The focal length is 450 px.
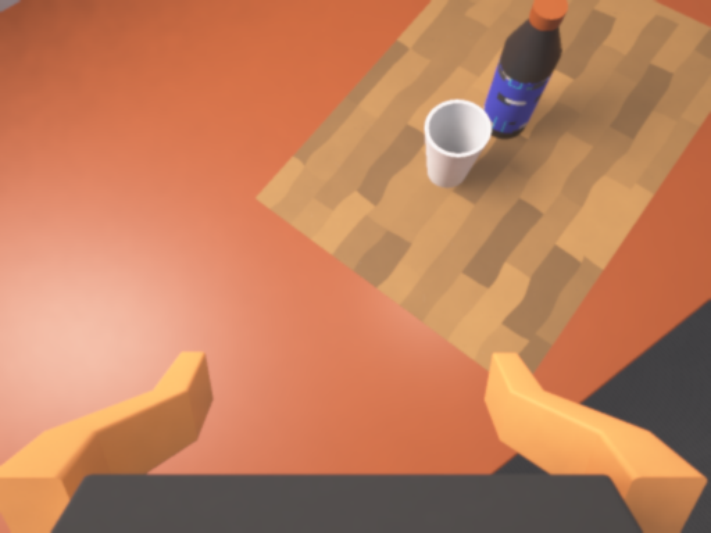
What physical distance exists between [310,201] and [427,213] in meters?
0.14

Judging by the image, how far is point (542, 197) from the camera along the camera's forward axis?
0.52 m

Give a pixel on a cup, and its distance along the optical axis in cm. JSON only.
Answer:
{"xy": [454, 136], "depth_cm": 51.3}

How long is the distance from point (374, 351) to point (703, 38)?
57.9cm

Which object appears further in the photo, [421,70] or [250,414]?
[421,70]

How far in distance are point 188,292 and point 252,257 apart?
0.276 ft

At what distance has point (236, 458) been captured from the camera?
466 mm

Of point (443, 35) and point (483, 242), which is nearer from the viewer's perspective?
point (483, 242)

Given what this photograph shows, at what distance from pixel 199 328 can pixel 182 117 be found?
0.29 m

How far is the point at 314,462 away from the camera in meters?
0.46

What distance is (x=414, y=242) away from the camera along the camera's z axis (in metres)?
0.52

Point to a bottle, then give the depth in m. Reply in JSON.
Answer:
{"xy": [525, 68], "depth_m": 0.435}

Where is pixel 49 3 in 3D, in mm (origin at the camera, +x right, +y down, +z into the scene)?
(-459, -394, 668)

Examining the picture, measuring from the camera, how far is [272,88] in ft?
1.95

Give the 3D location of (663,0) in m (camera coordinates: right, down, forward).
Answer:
(0.408, -0.353, 0.591)

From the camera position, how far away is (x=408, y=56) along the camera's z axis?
0.59 meters

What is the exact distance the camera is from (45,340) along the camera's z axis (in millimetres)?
518

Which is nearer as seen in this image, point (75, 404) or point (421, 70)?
point (75, 404)

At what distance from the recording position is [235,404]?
48.2 cm
